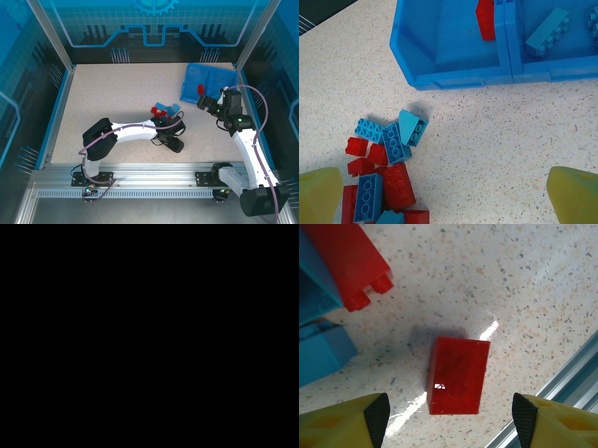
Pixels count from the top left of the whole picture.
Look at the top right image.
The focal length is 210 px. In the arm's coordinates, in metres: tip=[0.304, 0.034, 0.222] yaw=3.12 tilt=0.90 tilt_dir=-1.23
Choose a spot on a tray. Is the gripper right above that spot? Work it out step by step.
Tray: at (450, 79)
Where the gripper would land: (510, 177)
Offset right in the image ~ -0.057 m
Offset up in the image ~ 0.130 m
Image right, in the arm's axes = (cos(yaw), sin(yaw)) = (cos(3.12), sin(3.12)) = (-1.000, 0.022)
Image up, in the arm's axes = (-sin(yaw), cos(yaw)) = (-0.022, -1.000)
Move = offset right * image right + offset up * image up = -0.057 * (-1.000, 0.022) + 0.130 * (-0.022, -1.000) = (0.054, -0.131) m
Goal = tip + move = (0.304, 0.034) + (0.054, -0.131) = (0.358, -0.097) m
Distance to move = sqrt(0.054**2 + (-0.131)**2) = 0.142 m
Lined up (within 0.02 m)? 0.142 >= 0.02, so no
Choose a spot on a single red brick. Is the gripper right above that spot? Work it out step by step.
Single red brick: at (485, 18)
Where the gripper would land: (510, 177)
Offset right in the image ~ -0.003 m
Offset up in the image ~ 0.235 m
Image right, in the arm's axes = (cos(yaw), sin(yaw)) = (cos(3.12), sin(3.12)) = (-1.000, 0.022)
Image up, in the arm's axes = (-sin(yaw), cos(yaw)) = (-0.022, -1.000)
Move = offset right * image right + offset up * image up = -0.003 * (-1.000, 0.022) + 0.235 * (-0.022, -1.000) = (-0.002, -0.235) m
Goal = tip + move = (0.304, 0.034) + (-0.002, -0.235) = (0.302, -0.201) m
Distance to move = sqrt((-0.002)**2 + (-0.235)**2) = 0.235 m
Lined up (within 0.02 m)? 0.235 >= 0.02, so no
